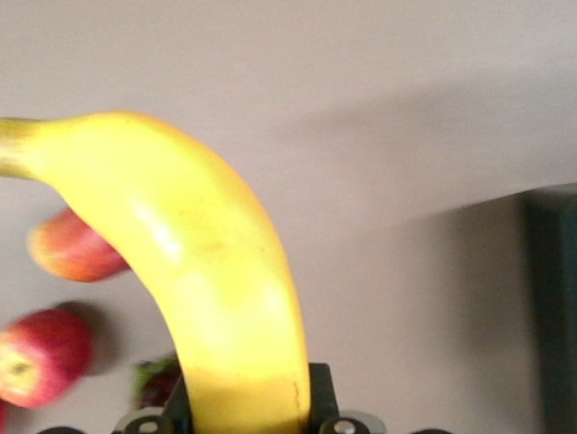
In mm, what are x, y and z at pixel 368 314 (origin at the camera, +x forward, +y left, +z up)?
(376, -63, -77)

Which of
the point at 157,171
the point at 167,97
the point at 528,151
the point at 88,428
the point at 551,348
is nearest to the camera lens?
the point at 157,171

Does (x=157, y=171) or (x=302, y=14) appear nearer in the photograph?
(x=157, y=171)

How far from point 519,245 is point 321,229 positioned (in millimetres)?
147

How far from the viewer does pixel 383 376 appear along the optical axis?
0.383m

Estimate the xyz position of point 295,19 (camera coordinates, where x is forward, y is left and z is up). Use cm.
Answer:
(34.9, -0.5, 14.3)

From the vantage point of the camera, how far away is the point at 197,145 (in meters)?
0.140

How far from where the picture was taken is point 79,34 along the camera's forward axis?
370 mm

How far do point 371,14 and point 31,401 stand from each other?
1.252 ft

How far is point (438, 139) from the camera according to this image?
13.76 inches

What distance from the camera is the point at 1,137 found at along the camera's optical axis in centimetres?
14.3

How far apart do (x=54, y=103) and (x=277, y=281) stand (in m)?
0.327

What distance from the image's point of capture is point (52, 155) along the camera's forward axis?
137 mm

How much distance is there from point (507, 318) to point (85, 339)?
13.15 inches

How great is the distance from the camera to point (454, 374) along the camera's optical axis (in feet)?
1.233

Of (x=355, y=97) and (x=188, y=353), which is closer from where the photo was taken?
(x=188, y=353)

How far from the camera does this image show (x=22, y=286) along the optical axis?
409 millimetres
